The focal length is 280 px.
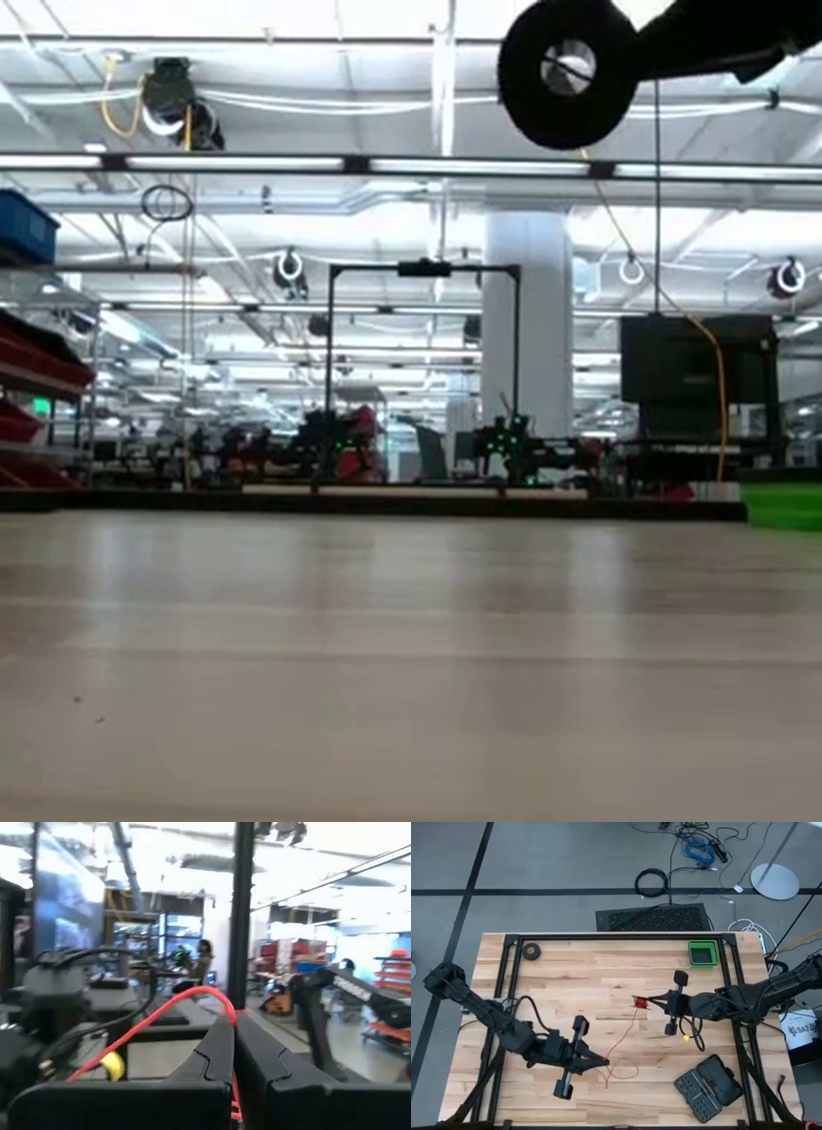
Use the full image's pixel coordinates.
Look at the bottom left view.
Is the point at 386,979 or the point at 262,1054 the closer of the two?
the point at 262,1054

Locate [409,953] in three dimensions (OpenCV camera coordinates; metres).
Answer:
(2.775, -0.309, 3.707)

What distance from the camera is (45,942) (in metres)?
0.841

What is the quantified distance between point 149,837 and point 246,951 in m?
4.130

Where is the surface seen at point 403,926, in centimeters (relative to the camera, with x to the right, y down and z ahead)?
(356.3, -88.5, 490.8)

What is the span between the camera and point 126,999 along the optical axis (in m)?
1.079

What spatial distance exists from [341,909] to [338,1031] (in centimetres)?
284.4

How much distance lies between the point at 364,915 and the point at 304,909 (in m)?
1.158

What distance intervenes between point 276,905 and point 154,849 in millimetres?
2818

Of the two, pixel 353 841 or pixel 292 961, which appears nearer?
pixel 353 841

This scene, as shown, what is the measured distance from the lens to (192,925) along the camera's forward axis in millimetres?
5452

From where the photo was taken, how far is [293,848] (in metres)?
4.623

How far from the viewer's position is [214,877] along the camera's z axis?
5.355 m

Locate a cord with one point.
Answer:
[157,1015]

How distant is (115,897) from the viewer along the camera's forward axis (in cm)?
534.9

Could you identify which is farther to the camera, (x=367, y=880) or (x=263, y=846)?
(x=367, y=880)

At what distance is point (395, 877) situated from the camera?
506.0cm

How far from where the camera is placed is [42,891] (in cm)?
81.6
